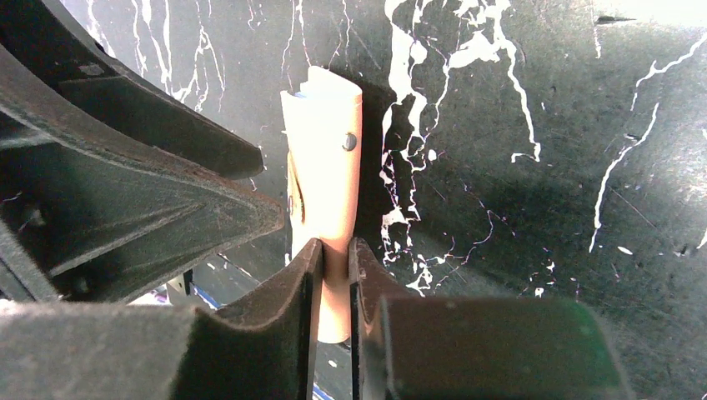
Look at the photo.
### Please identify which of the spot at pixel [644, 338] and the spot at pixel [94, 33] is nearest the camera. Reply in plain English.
Looks like the spot at pixel [644, 338].

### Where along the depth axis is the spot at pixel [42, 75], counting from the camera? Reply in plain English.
It's about 13.0 cm away.

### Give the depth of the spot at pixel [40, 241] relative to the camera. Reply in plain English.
The depth is 10.5 cm.

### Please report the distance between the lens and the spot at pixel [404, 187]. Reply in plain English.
17.5 cm.

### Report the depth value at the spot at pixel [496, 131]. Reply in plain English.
About 14.0 cm.

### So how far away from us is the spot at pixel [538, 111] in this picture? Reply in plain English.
The camera is 12.9 cm from the spot at pixel [538, 111].

